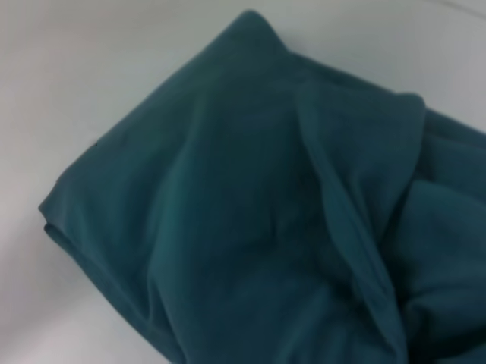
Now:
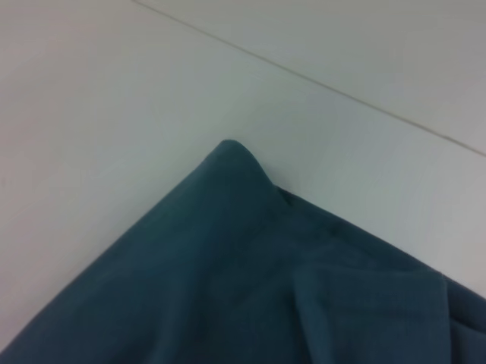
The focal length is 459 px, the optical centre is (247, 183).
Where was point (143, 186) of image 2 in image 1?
[177, 58]
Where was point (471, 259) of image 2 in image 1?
[455, 94]
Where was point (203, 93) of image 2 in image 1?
out of view
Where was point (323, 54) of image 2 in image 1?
out of view
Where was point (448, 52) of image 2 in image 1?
out of view
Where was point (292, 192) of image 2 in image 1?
[304, 54]
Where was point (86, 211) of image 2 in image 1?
[131, 80]
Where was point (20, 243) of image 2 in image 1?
[82, 106]
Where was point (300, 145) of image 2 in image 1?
[313, 17]
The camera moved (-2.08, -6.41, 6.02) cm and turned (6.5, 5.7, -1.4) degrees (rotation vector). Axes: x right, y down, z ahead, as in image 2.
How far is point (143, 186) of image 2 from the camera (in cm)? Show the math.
Match in image 1: (177, 58)
Lens distortion: small
Without the rotation = (177, 58) rotated by (-6.5, -5.7, 1.4) degrees = (134, 108)
Disparity in y = 108 − 186 = -78 px
Pixels from centre = 108 − 183 = -75 px
Depth = (focal length × move down − pixels from centre × move ahead) ÷ disparity = (459 × (-6.41) − (-75) × 6.02) ÷ (-78) = (-2942.19 − (-451.5)) ÷ (-78) = -2490.69 ÷ (-78) = 31.9 cm
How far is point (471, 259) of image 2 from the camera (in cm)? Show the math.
Match in image 1: (455, 94)
Lens distortion: small
Without the rotation = (455, 94) rotated by (-6.5, -5.7, 1.4) degrees = (401, 154)
Disparity in y = 154 − 259 = -105 px
Pixels from centre = 154 − 183 = -29 px
Depth = (focal length × move down − pixels from centre × move ahead) ÷ disparity = (459 × (-6.41) − (-29) × 6.02) ÷ (-105) = (-2942.19 − (-174.58)) ÷ (-105) = -2767.61 ÷ (-105) = 26.4 cm
